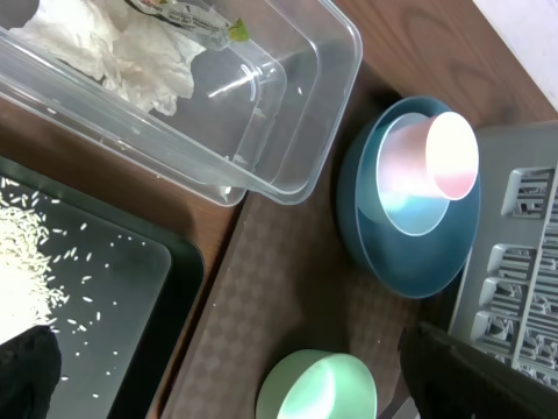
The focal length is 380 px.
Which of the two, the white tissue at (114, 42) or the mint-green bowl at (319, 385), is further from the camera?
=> The mint-green bowl, I'd say.
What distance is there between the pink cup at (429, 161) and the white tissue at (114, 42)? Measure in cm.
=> About 25.8 cm apart.
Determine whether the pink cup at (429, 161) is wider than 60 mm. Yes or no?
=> yes
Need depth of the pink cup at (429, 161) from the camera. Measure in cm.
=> I'd estimate 31.1 cm.
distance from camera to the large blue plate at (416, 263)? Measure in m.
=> I'd estimate 0.413 m.
